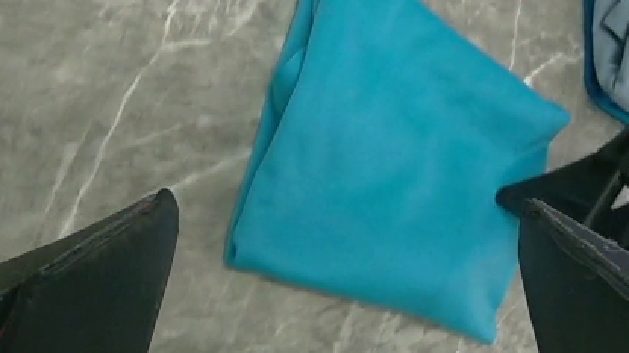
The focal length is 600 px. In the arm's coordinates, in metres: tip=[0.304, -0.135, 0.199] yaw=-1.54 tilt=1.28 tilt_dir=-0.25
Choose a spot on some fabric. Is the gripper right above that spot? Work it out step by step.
Fabric: pixel (393, 135)
Spot straight below the gripper: (94, 254)
Error right in the image ~ 0.172 m
Error up in the image ~ 0.090 m
Image right, in the arm's axes = (cos(yaw), sin(yaw)) = (cos(-1.54), sin(-1.54)) = (0.031, -1.000)
Image up, in the arm's axes = (-sin(yaw), cos(yaw)) = (1.000, 0.031)
Move = error right * image right + error up * image up = 0.172 * (0.031, -1.000) + 0.090 * (1.000, 0.031) = (0.095, -0.169) m
Goal = tip + move = (0.304, -0.135) + (0.095, -0.169) = (0.399, -0.304) m
Distance to move = sqrt(0.095**2 + (-0.169)**2) = 0.194 m
Lined up (within 0.02 m)? 0.194 >= 0.02, so no
